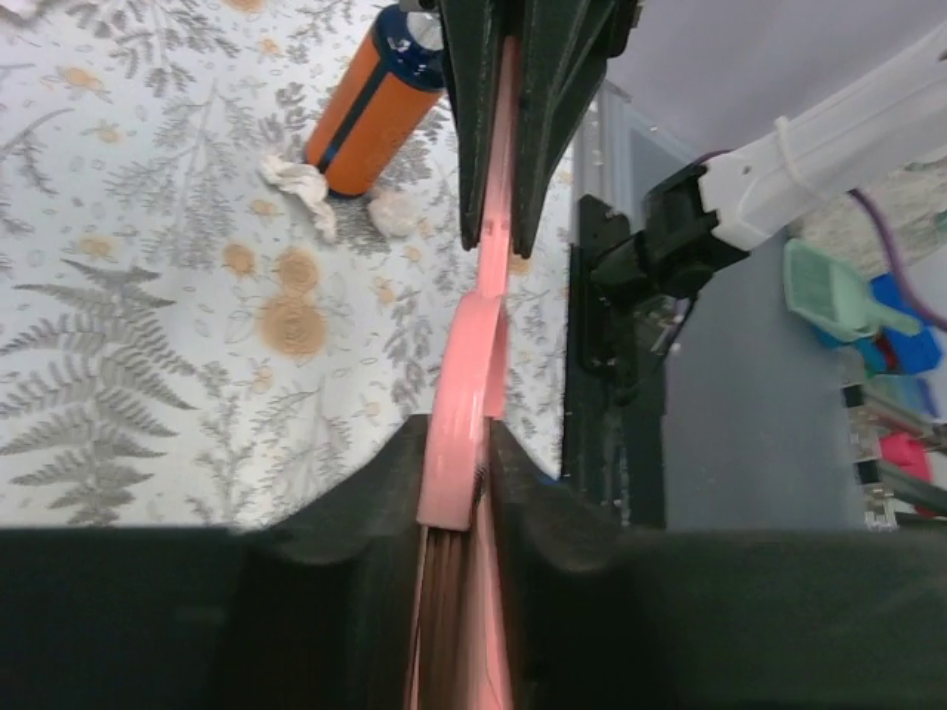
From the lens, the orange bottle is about 360 millimetres away.
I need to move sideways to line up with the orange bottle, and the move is 62 millimetres to the left.
